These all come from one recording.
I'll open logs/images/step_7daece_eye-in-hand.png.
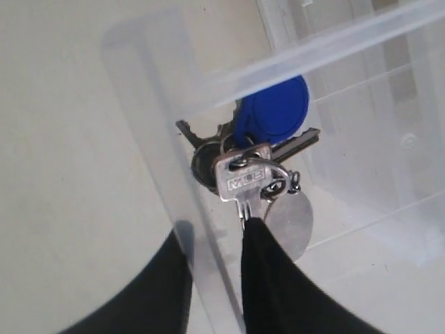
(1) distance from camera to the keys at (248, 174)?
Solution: 14.5 centimeters.
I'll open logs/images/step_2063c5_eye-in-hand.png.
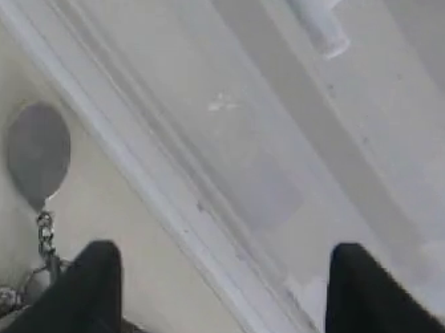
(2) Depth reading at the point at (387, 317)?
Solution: 9.1 centimeters.
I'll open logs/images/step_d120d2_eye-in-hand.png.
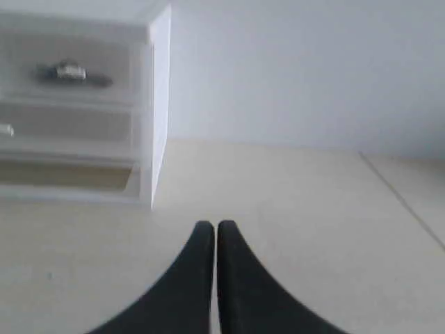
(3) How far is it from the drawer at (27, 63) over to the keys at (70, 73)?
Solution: 4.4 centimeters.
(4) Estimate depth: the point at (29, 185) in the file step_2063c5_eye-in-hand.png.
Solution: 26.3 centimeters.
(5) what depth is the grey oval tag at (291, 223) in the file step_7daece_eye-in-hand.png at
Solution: 17.2 centimeters.
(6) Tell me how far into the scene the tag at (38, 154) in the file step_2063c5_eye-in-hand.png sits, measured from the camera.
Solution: 26.6 centimeters.
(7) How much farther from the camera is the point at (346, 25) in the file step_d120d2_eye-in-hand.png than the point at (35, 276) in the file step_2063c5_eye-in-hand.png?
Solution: 35.0 centimeters.
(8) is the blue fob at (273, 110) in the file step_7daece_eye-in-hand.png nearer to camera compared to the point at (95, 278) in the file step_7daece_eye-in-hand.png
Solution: Yes.
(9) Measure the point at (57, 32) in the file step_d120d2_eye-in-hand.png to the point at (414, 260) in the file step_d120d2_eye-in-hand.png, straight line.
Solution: 50.3 centimeters.
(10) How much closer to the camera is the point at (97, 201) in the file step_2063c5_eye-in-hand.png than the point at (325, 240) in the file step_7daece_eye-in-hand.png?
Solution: 8.7 centimeters.
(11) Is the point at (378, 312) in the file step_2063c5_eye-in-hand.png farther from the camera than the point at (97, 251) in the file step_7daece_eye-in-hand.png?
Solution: No.
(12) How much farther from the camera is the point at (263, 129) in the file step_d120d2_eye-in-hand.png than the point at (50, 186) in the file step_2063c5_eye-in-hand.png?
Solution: 42.4 centimeters.
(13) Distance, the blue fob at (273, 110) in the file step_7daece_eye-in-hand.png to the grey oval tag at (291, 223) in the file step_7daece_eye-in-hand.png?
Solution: 5.9 centimeters.
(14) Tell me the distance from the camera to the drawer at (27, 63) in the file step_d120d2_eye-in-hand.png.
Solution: 38.6 centimeters.
